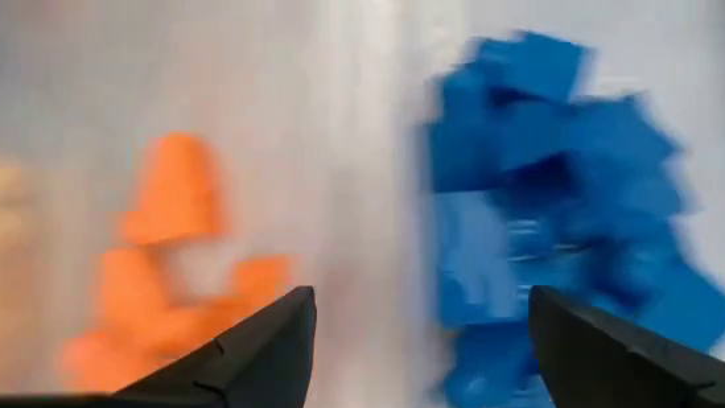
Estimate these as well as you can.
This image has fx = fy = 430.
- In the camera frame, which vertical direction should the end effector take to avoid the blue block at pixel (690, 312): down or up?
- up
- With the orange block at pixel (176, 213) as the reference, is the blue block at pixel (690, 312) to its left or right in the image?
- right
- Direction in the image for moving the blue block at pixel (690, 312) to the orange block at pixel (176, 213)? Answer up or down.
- up
